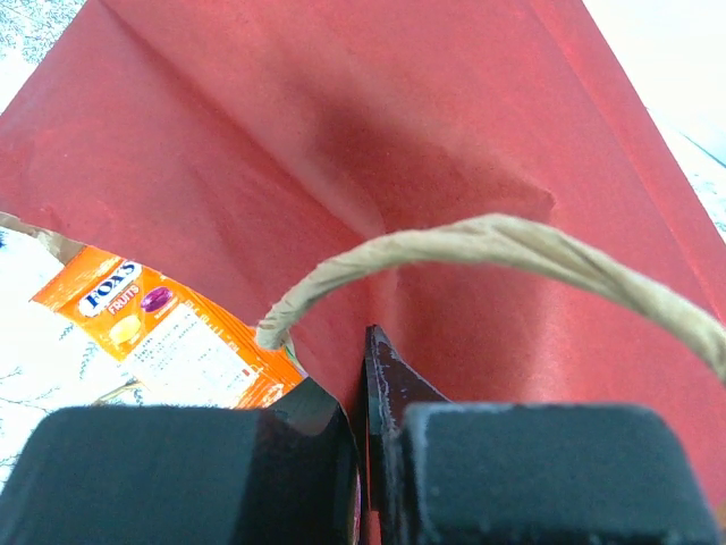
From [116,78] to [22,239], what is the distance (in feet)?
0.492

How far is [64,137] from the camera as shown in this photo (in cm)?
16.1

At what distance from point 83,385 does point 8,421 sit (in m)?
0.043

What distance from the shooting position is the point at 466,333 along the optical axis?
199mm

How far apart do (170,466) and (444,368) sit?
0.570 feet

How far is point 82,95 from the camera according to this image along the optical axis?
6.48 inches

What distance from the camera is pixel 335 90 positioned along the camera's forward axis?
7.13 inches

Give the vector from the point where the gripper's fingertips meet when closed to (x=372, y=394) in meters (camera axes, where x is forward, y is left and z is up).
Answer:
(-0.063, -0.001, -0.004)

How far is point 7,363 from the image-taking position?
25.2 centimetres

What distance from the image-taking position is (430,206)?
0.642 ft

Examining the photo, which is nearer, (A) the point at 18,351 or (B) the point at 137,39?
(B) the point at 137,39

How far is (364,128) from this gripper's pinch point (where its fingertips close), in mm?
88

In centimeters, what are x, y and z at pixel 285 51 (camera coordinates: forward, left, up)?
(17.6, 3.4, 9.0)

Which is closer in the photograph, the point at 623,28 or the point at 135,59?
the point at 135,59

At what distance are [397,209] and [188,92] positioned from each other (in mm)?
96

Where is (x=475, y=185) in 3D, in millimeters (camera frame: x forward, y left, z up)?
(197, -47, 40)

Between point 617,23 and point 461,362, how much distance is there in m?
0.317

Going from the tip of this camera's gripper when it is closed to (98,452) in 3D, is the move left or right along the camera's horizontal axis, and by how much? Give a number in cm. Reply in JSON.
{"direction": "left", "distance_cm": 1.9}

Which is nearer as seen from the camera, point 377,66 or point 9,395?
point 377,66

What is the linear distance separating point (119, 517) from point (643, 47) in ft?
1.446

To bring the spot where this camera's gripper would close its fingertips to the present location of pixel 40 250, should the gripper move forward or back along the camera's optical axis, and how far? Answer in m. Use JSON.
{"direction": "forward", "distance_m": 0.108}

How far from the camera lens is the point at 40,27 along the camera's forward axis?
0.868ft

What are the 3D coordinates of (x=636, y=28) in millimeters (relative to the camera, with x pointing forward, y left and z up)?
(340, -206, 191)

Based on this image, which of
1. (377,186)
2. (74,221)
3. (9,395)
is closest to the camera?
(74,221)

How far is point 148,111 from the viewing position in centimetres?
16.7

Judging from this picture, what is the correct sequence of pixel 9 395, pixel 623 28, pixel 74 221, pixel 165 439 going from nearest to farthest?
1. pixel 165 439
2. pixel 74 221
3. pixel 9 395
4. pixel 623 28

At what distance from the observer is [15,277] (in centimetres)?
25.5
